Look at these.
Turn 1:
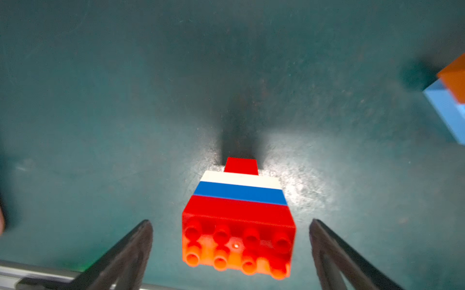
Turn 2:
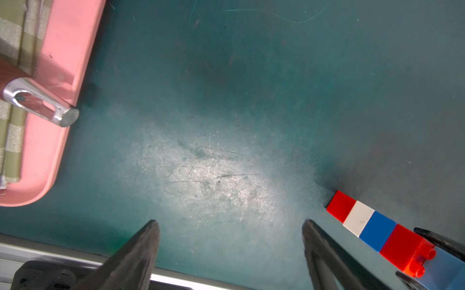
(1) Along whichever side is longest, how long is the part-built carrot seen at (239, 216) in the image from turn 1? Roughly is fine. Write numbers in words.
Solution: Nine centimetres.
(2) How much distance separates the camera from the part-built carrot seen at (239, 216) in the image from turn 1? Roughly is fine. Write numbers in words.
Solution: Nine centimetres.
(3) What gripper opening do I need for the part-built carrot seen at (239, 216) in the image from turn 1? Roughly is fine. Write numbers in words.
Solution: Six centimetres.
